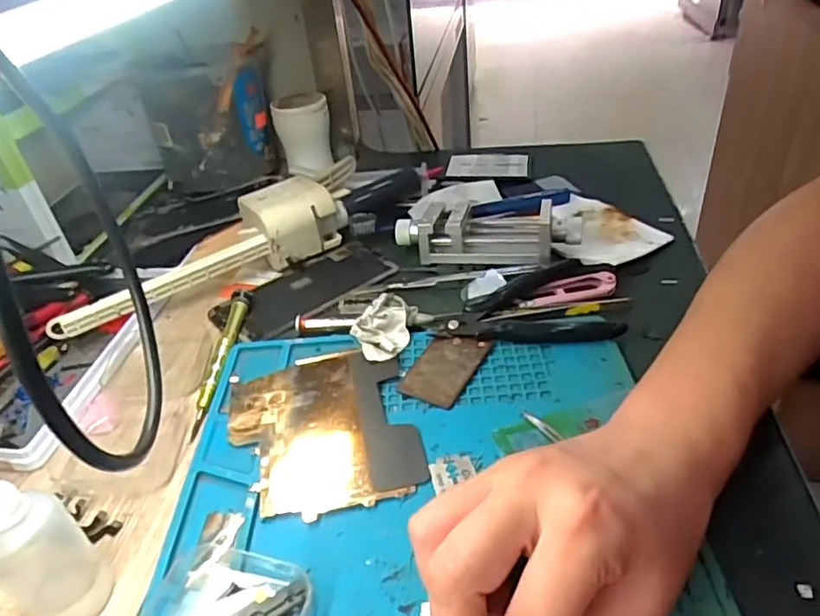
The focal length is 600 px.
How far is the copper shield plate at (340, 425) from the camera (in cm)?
33.7
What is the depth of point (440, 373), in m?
0.364
